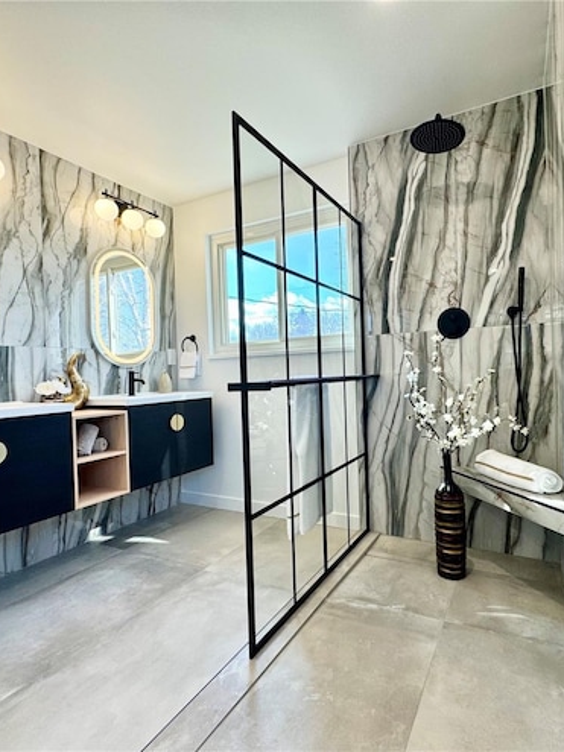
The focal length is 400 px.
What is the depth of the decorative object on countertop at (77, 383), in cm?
257.8
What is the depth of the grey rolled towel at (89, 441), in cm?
249.8
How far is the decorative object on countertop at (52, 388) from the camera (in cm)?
244.5
